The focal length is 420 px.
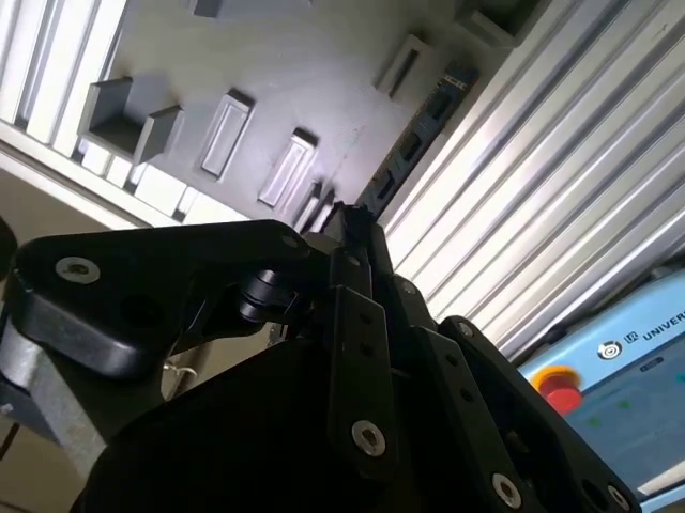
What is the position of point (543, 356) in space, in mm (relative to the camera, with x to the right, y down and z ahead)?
(159, 79, 332)

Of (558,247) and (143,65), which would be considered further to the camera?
(558,247)

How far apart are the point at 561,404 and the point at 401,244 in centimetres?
17.2

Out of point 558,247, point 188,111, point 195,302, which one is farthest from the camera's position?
point 558,247

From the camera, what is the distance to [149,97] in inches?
10.67

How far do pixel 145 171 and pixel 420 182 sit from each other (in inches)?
7.72

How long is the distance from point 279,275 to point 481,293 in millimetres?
268

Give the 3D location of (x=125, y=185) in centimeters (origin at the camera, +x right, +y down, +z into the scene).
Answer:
(-15.8, -5.2, 30.9)

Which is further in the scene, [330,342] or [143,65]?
[143,65]

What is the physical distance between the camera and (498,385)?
98mm

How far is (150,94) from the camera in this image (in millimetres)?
270

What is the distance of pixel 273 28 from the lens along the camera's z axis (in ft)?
0.816

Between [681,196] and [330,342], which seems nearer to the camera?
[330,342]

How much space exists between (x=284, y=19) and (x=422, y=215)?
0.512 ft

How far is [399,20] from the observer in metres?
0.245

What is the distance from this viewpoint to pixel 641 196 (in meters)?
0.294

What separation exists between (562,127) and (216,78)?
0.738ft

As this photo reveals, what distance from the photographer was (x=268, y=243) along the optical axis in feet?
0.344

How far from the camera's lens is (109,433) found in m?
0.060

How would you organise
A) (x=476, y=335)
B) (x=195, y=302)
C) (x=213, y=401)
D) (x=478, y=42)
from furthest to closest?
(x=478, y=42) → (x=476, y=335) → (x=195, y=302) → (x=213, y=401)

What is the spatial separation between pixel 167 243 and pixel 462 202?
0.251 meters

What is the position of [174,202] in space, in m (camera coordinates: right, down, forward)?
(-0.123, -0.039, 0.312)

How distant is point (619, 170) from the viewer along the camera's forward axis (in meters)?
0.287
